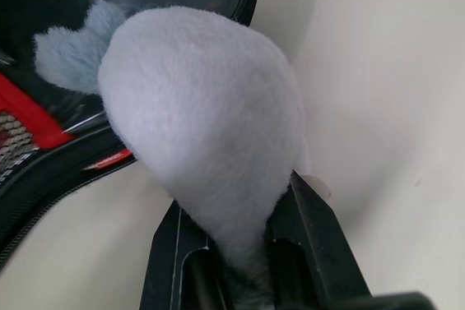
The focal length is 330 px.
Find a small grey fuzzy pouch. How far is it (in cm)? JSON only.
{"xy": [202, 115], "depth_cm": 5.9}
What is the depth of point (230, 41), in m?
0.065
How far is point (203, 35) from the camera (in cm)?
6.5
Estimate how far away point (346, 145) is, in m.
0.150
